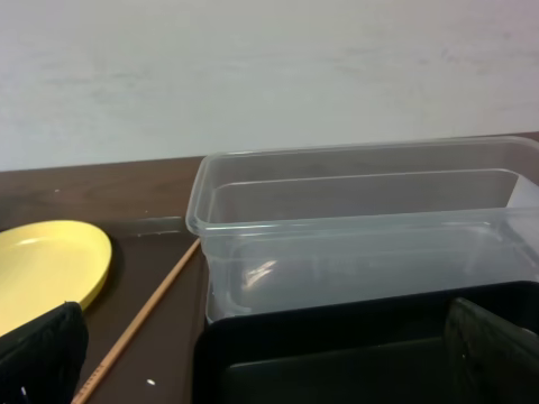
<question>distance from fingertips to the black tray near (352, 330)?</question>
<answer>approx. 19.7 centimeters</answer>
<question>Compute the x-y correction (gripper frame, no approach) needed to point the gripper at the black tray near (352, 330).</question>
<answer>6.8 centimeters right, then 12.8 centimeters down</answer>
